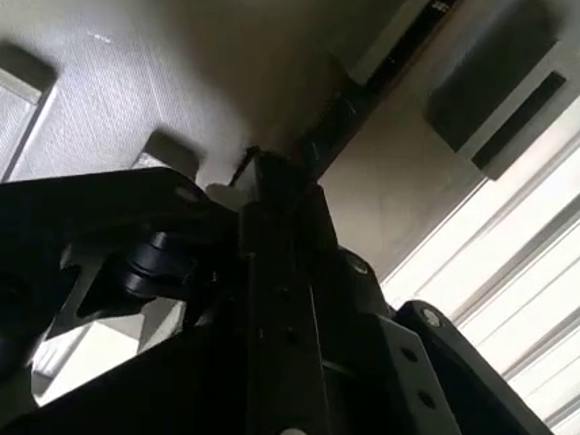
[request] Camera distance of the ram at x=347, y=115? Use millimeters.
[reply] 139 millimeters
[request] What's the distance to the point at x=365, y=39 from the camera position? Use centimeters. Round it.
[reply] 15 centimeters
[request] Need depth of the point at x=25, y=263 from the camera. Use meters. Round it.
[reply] 0.07 meters
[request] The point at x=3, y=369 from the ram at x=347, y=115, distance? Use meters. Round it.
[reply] 0.10 meters
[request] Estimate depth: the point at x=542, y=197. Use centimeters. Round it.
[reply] 18 centimeters
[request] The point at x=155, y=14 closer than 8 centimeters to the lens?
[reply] nope
